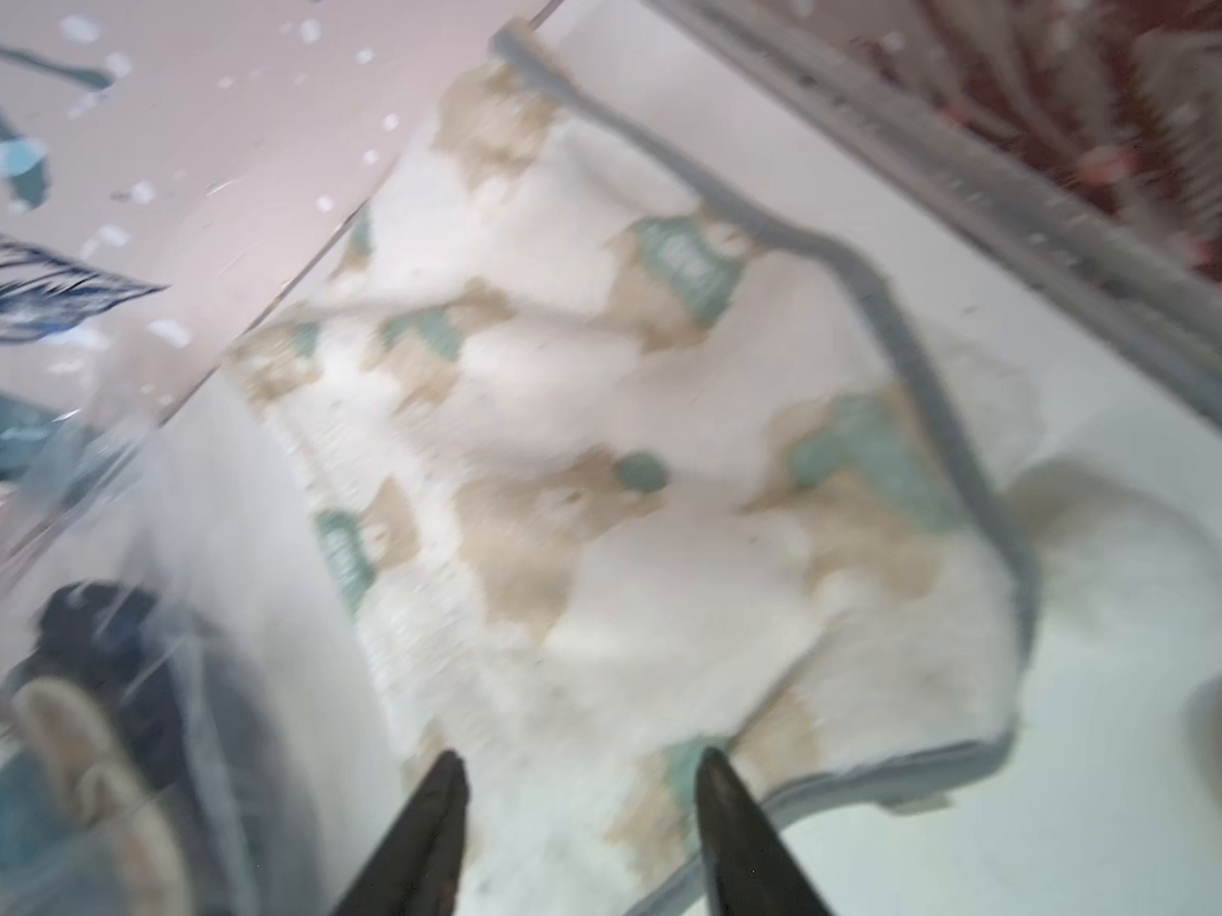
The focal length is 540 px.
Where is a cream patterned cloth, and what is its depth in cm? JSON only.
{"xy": [657, 547], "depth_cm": 17.8}
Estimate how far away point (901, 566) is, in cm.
15.1
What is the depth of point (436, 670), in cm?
21.1
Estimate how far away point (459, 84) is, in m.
0.248
